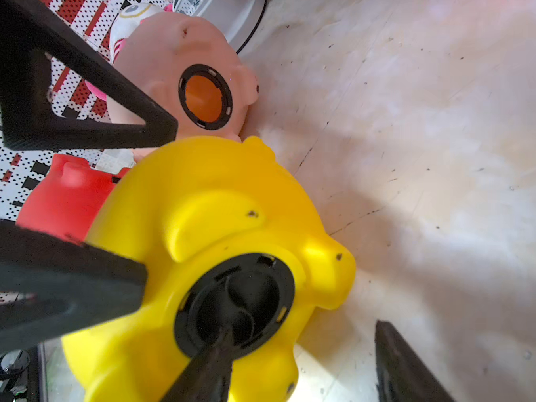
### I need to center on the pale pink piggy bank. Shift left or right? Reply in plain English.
For the pale pink piggy bank, it's left.

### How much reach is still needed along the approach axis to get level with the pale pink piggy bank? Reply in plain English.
13.4 cm.

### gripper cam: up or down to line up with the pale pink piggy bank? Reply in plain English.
Should be up.

